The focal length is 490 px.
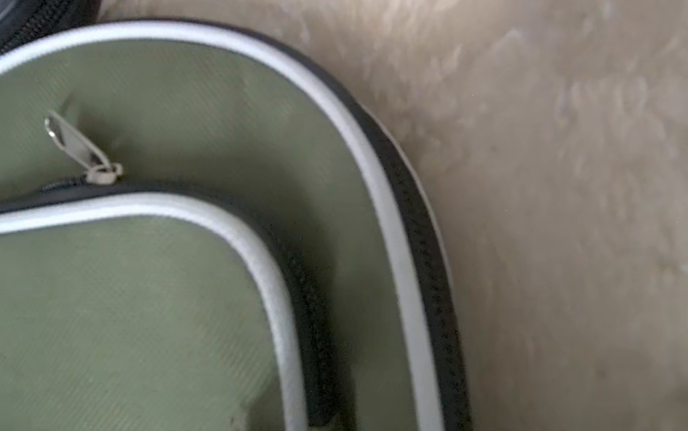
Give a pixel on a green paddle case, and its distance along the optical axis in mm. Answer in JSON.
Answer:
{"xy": [56, 355], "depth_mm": 107}

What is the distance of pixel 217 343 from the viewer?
9.0 cm

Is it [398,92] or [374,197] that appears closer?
[374,197]

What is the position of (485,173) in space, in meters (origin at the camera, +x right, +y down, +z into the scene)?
(0.027, -0.008, 0.093)

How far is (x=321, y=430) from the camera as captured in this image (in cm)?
8.4

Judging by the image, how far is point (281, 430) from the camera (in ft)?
0.278

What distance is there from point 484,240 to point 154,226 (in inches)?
2.48

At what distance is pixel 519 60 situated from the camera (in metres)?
0.089

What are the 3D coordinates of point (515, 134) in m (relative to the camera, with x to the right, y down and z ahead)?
(0.032, -0.014, 0.090)

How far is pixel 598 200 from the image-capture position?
8.3 cm

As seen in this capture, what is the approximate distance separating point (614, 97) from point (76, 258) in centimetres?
10.6

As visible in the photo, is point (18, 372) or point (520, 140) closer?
point (520, 140)

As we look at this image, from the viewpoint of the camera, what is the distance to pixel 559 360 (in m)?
0.088

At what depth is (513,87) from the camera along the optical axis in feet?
0.294

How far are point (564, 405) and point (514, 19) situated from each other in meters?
0.065

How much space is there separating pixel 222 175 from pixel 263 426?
0.045 meters

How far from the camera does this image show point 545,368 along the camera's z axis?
0.089m
